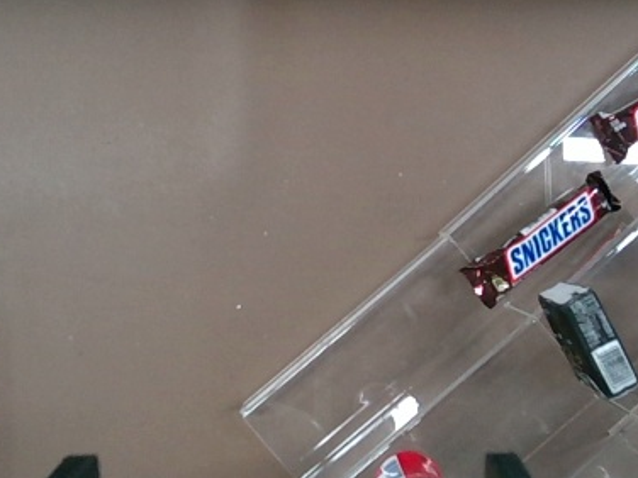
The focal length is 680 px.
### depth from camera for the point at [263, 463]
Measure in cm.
About 60.2 cm.

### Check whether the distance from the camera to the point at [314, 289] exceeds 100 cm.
No.

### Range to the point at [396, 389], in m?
About 0.589 m.

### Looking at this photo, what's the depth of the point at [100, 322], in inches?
About 23.7 in.

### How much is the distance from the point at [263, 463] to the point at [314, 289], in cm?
About 16.2 cm.

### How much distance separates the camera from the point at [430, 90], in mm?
About 603 mm.

